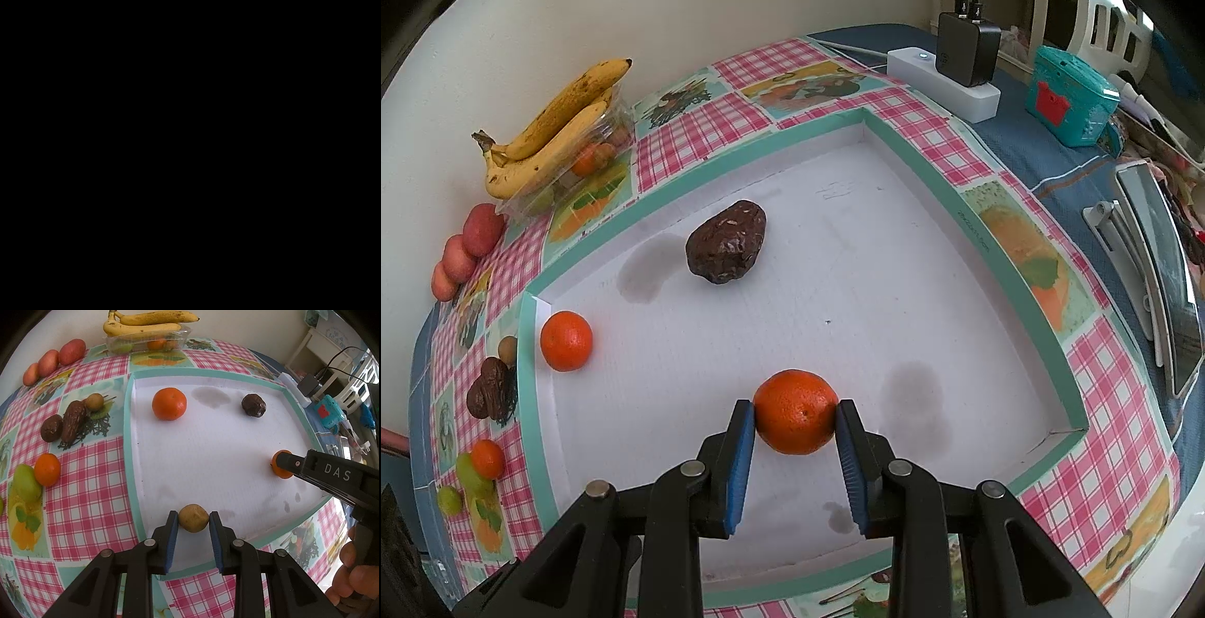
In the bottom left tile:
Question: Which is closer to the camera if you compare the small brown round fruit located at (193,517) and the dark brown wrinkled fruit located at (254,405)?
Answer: The small brown round fruit.

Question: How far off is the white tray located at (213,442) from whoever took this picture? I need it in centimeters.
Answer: About 16.4 centimeters.

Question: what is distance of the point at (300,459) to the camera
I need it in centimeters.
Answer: About 10.9 centimeters.

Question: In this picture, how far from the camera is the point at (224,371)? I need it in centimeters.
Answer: About 18.0 centimeters.

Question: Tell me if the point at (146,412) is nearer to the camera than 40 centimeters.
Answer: Yes.

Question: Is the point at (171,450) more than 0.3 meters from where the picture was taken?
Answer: No.

